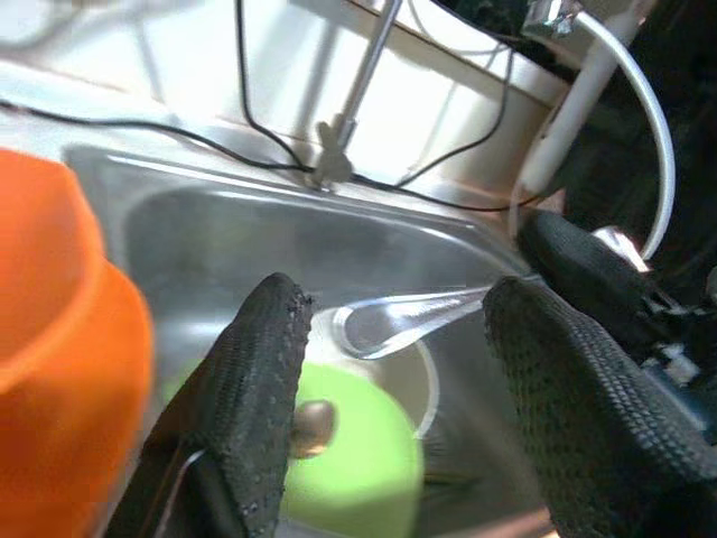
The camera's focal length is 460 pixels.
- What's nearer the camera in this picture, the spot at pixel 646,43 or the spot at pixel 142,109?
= spot at pixel 142,109
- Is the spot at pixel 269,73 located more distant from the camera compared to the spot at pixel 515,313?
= yes
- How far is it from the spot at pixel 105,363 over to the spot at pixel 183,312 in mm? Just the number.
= 273
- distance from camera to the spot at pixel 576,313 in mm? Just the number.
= 77
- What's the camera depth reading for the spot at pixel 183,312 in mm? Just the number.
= 461
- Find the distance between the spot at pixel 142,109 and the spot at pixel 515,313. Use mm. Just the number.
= 484
